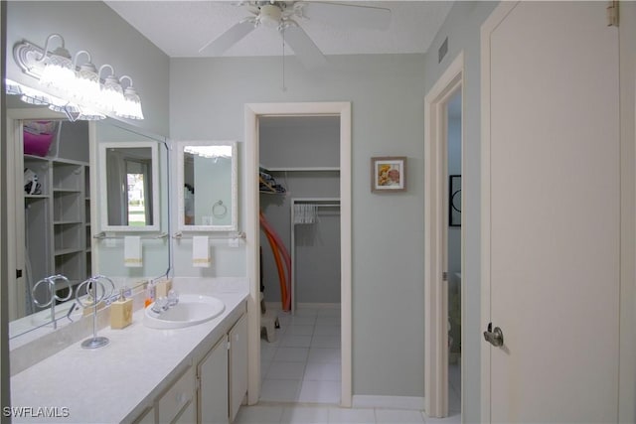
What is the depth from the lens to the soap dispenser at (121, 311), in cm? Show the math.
Edge pixels: (121, 289), (121, 329)
Real size across the line of sight ~ 21.3 cm
Size in the image = 329 - 289 = 40 px
Focal length ~ 300 px
Distance from the camera = focal length * real size / size in the image = 300 * 21.3 / 40 = 159.8 cm
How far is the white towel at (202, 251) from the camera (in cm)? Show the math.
Edge pixels: (201, 235), (201, 267)
Real size across the line of sight ~ 23.3 cm
Size in the image = 267 - 235 = 32 px
Distance from the camera = focal length * real size / size in the image = 300 * 23.3 / 32 = 218.4 cm
